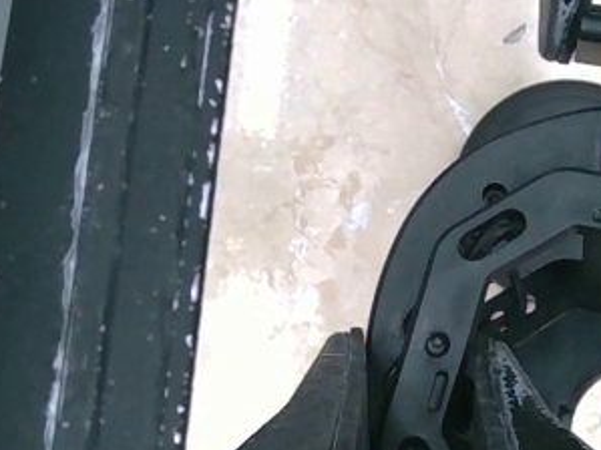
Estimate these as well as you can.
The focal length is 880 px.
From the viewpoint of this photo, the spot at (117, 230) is four hundred forty-six millimetres away.
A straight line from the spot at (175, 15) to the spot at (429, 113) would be one hundred thirty-six millimetres long.
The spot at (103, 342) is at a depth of four hundred forty-two millimetres.
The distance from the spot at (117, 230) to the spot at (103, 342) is fifty-five millimetres.
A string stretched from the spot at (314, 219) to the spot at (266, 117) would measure fifty-seven millimetres.
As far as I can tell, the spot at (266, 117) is four hundred forty-four millimetres from the camera.
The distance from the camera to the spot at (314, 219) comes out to four hundred thirty-five millimetres.
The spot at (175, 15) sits four hundred fifty-four millimetres from the camera.
